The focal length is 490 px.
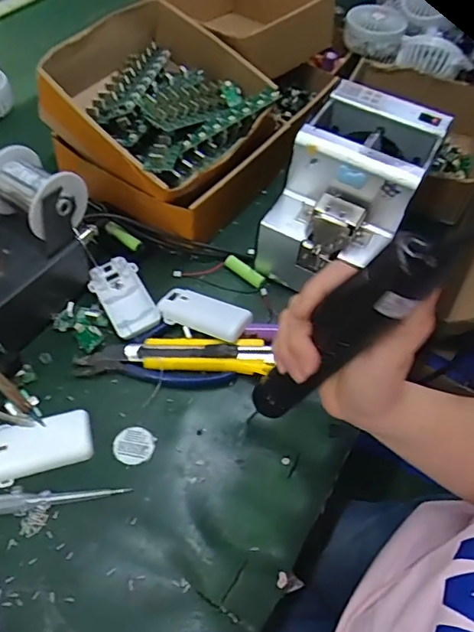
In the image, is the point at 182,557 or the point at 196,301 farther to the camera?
the point at 196,301

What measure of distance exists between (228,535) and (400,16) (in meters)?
0.797

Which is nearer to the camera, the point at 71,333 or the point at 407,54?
the point at 71,333

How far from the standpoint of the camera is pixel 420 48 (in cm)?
70.8

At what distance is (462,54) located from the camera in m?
0.704

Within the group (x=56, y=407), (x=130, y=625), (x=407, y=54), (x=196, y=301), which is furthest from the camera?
(x=407, y=54)

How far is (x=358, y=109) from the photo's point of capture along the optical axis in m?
0.507

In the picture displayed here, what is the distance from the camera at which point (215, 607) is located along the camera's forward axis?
362mm

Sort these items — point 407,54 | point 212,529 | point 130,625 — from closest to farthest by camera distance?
1. point 130,625
2. point 212,529
3. point 407,54

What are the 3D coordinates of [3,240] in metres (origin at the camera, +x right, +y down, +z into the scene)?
(-0.219, -0.071, 0.460)

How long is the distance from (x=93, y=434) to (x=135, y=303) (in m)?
0.137

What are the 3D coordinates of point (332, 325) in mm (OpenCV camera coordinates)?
(62, 6, 319)

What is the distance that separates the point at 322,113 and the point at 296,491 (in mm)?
373

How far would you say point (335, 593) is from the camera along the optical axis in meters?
0.469

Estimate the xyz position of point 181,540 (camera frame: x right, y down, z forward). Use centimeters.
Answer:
(-4.4, 17.6, 38.5)

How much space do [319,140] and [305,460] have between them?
291 millimetres

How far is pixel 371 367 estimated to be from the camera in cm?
32.3

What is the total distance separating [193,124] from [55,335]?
0.867 feet

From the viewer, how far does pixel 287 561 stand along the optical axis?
381mm

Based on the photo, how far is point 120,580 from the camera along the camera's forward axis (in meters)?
0.368

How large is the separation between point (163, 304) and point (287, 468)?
198 mm

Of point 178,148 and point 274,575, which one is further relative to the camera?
point 178,148

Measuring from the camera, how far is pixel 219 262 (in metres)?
0.554
